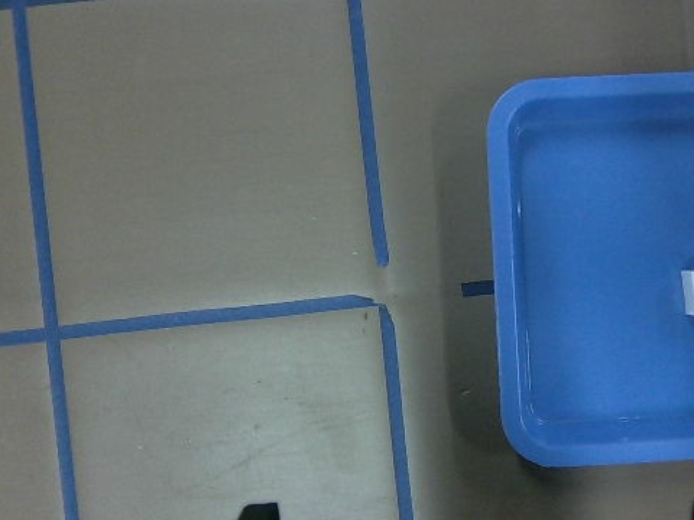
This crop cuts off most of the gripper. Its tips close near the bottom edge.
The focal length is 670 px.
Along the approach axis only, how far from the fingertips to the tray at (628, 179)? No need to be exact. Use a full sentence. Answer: The forward offset of the tray at (628, 179) from the gripper's fingertips along the approach axis is 0.34 m.
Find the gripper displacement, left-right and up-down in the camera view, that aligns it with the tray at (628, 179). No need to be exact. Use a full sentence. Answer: The alignment correction needed for the tray at (628, 179) in the tool frame is 0.13 m to the right and 0.09 m up.
